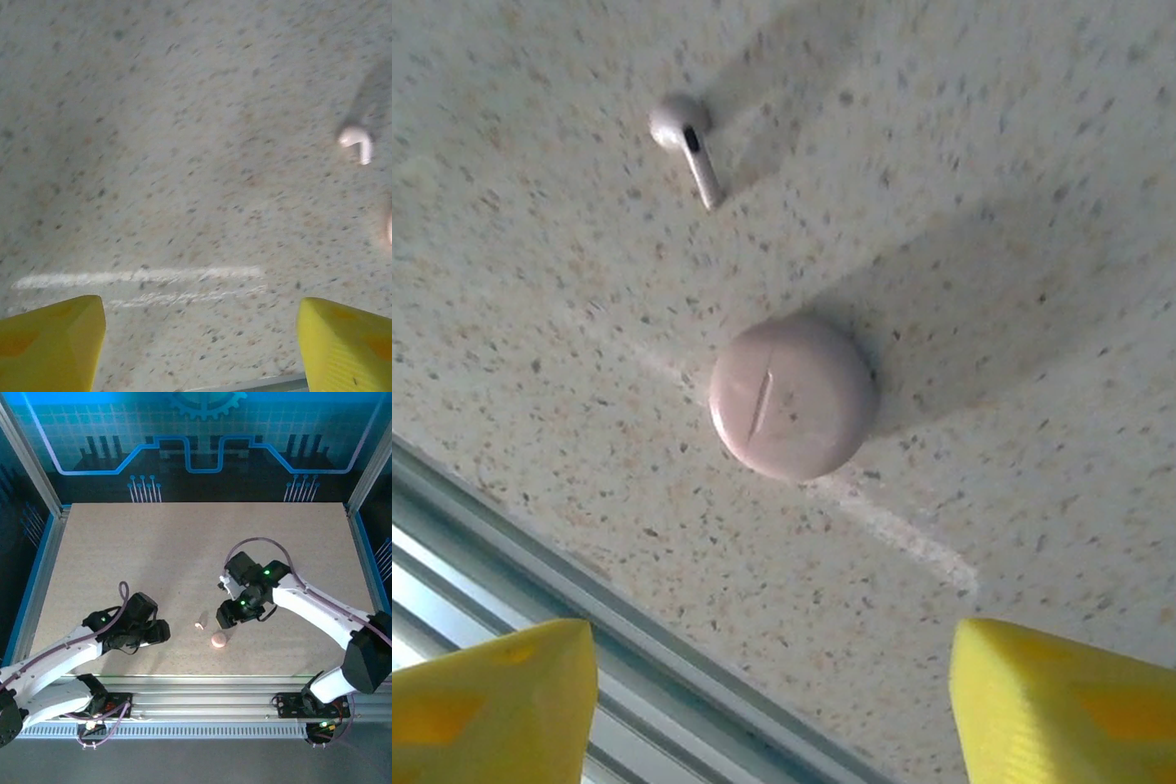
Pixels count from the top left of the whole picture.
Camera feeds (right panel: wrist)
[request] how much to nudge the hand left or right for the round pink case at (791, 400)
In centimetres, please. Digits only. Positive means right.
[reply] 0.6
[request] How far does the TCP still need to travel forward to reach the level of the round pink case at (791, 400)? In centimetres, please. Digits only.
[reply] 10.0
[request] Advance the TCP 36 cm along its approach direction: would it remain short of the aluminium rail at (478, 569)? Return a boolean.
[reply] False
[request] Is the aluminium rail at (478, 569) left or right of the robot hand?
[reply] left
